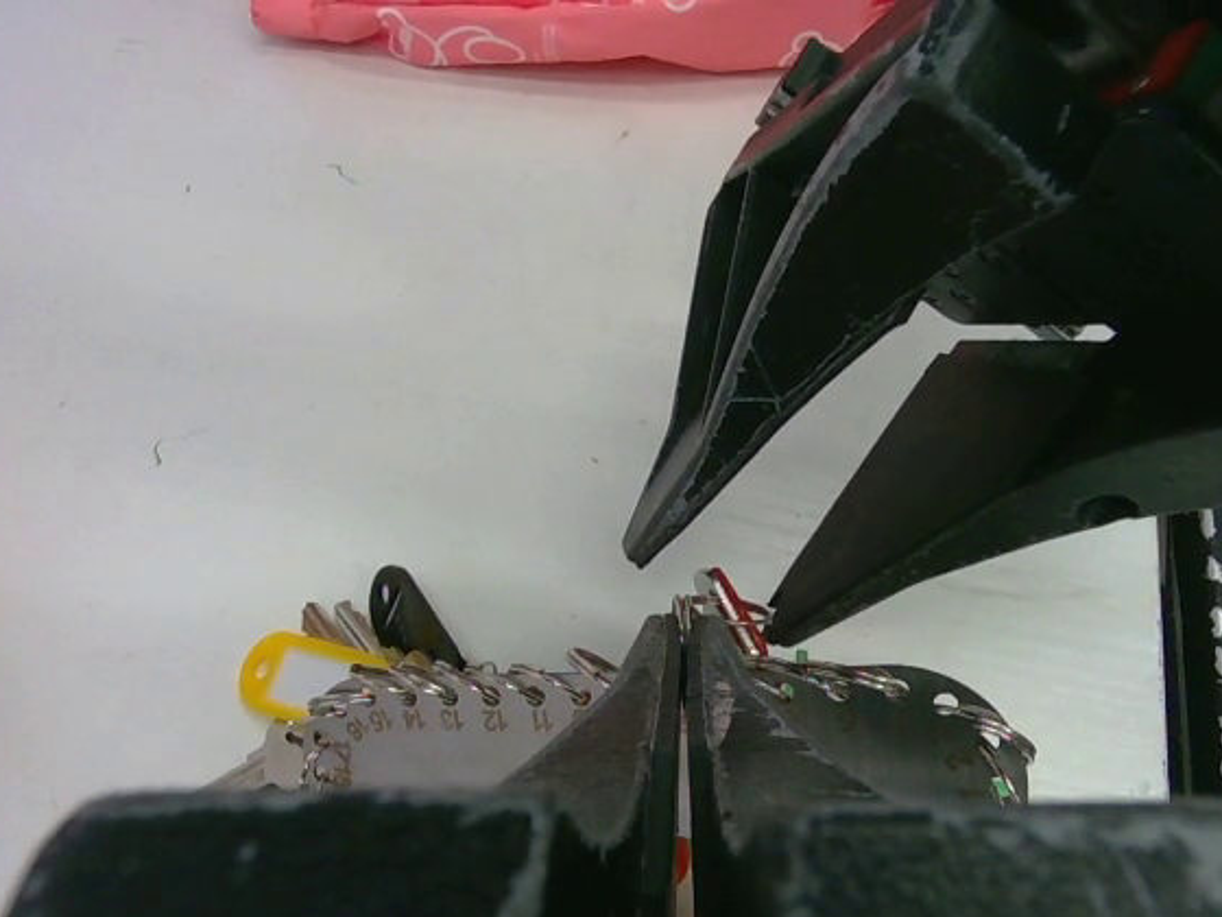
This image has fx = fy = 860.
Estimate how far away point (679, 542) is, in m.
0.249
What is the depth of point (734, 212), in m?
0.167
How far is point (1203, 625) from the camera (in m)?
0.237
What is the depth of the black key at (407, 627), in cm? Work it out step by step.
True size ≈ 1.7 cm
Edges: (380, 645), (433, 611)
Size in the image = √((433 − 380)² + (645 − 611)²) = 63 px
Distance = focal length × true size ÷ size in the image = 860 × 1.7 ÷ 63 = 23.2 cm
